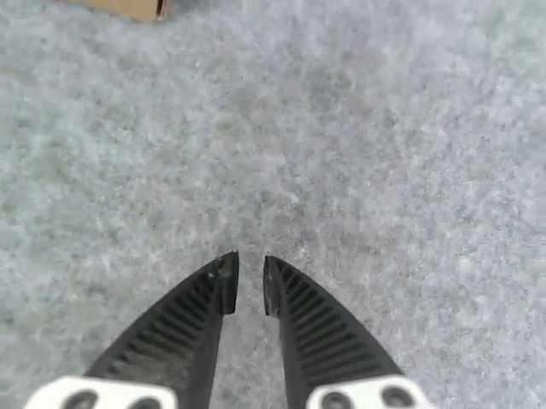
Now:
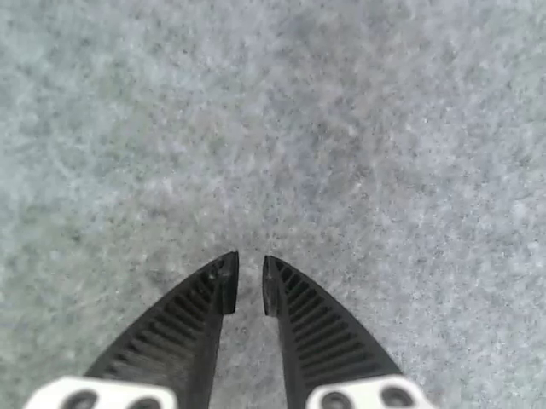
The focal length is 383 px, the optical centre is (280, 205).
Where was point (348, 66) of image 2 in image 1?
[289, 141]
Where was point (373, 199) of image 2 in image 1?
[316, 266]
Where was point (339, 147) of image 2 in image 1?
[281, 218]
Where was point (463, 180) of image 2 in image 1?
[403, 242]
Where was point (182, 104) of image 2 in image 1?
[125, 184]
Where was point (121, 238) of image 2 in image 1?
[60, 318]
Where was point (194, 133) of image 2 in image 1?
[136, 211]
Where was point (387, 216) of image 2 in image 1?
[330, 281]
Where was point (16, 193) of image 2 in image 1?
out of view
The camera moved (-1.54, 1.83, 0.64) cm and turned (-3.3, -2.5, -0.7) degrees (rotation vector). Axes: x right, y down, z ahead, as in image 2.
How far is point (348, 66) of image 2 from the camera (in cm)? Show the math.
Same point in image 1: (289, 141)
Lens distortion: small
Without the rotation = (289, 141) rotated by (3.3, 2.5, 0.7) degrees = (307, 118)
Shift in y = 118 − 66 = 52 px
Pixels from centre = 118 − 205 = -87 px
Depth = (focal length × move down − pixels from centre × move ahead) ÷ shift = (383 × 1.83 − (-87) × 0.64) ÷ 52 = (700.89 − (-55.68)) ÷ 52 = 756.57 ÷ 52 = 14.5 cm
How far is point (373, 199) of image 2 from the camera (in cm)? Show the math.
Same point in image 1: (316, 266)
Lens distortion: small
Without the rotation = (316, 266) rotated by (3.3, 2.5, 0.7) degrees = (332, 244)
Shift in y = 244 − 199 = 45 px
Pixels from centre = 244 − 205 = 39 px
Depth = (focal length × move down − pixels from centre × move ahead) ÷ shift = (383 × 1.83 − 39 × 0.64) ÷ 45 = (700.89 − 24.96) ÷ 45 = 675.93 ÷ 45 = 15.0 cm
